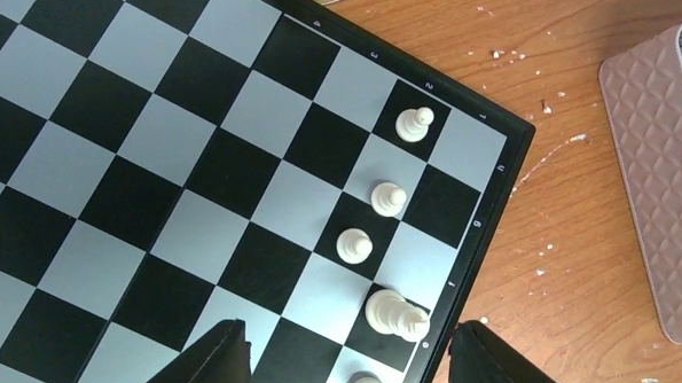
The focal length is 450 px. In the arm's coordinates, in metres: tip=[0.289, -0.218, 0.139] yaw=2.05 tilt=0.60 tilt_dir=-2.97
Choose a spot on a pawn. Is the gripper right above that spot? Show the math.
Pawn: at (413, 123)
Going straight down, the gripper lands at: (302, 296)
Error right in the picture ≈ 0.050 m
Error up in the picture ≈ 0.079 m
Picture right, in the arm's axes = (cos(yaw), sin(yaw)) = (cos(2.05), sin(2.05)) = (-0.461, 0.887)
Picture up, in the arm's axes = (-sin(yaw), cos(yaw)) = (-0.887, -0.461)
Move = error right · picture right + error up · picture up = 0.050 · (-0.461, 0.887) + 0.079 · (-0.887, -0.461) = (-0.093, 0.008) m
Goal = tip + move = (0.289, -0.218) + (-0.093, 0.008) = (0.196, -0.210) m
Distance to move = √((-0.093)² + 0.008²) = 0.093 m
Lined up (within 0.02 m)? 0.093 ≥ 0.02, so no
